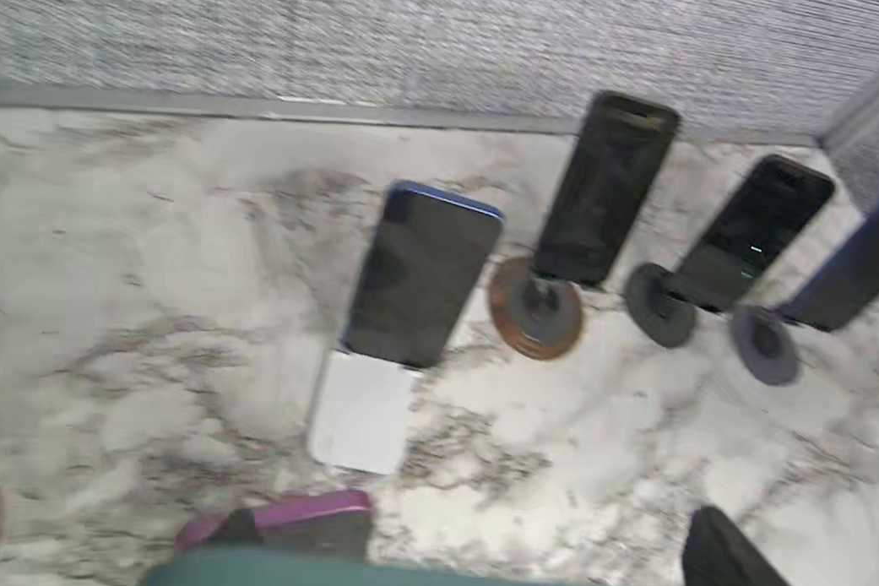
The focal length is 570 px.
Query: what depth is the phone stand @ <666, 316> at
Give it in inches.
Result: 22.0 inches
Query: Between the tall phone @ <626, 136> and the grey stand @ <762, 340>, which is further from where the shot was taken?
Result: the grey stand
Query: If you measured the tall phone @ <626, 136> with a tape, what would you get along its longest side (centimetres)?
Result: 14.5 centimetres
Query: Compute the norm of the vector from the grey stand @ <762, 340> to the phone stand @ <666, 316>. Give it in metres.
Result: 0.111 metres
